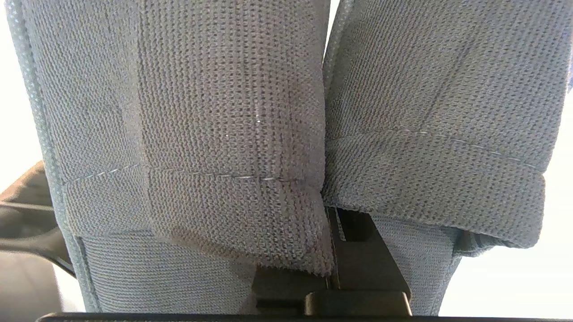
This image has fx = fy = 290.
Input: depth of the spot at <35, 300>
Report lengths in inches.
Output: Around 10.3 in
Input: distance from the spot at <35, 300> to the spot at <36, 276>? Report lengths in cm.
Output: Around 2.9 cm
